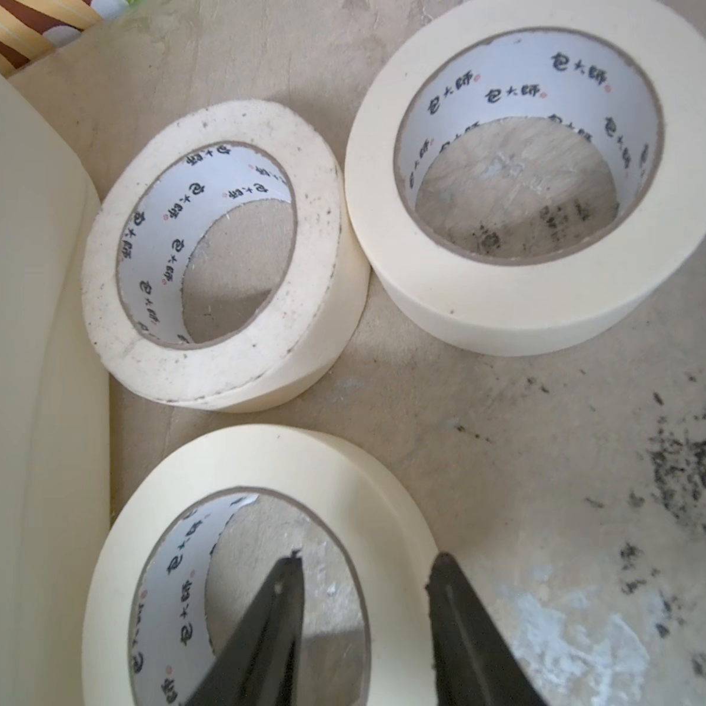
> Self-check: in my camera frame, up or down to aim at the tape roll at 240,153?
Up.
> How far in the gripper's pointing direction does the tape roll at 240,153 lie beyond the fingertips?
Roughly 0.116 meters.
> For alignment with the tape roll at 240,153, what lateral step should the arm take?
0.051 meters left.
